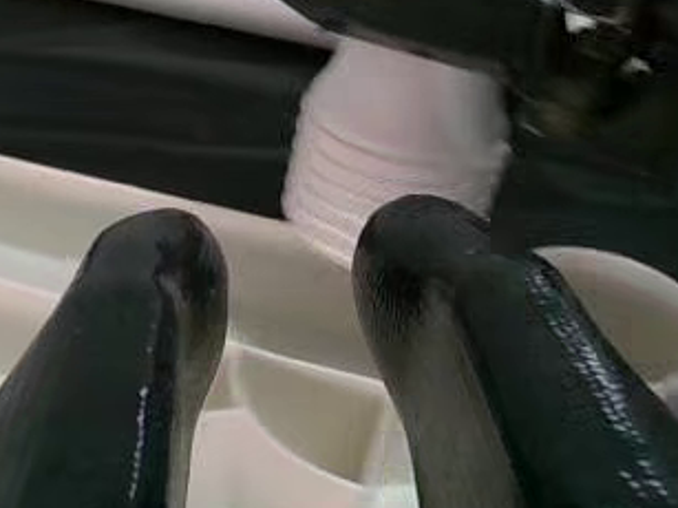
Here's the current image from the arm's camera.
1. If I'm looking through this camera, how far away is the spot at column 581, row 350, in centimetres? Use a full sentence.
The distance between the lens and the spot at column 581, row 350 is 7.0 cm.
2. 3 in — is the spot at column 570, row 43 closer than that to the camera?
no
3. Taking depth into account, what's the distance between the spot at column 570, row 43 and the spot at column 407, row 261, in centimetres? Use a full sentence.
Measured point to point, the spot at column 570, row 43 and the spot at column 407, row 261 are 7.6 cm apart.
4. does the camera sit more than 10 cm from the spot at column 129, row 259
no
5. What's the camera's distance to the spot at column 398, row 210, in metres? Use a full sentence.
The spot at column 398, row 210 sits 0.101 m from the camera.
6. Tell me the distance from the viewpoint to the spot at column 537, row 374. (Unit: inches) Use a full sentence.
From where the picture was taken, the spot at column 537, row 374 is about 2.6 in away.
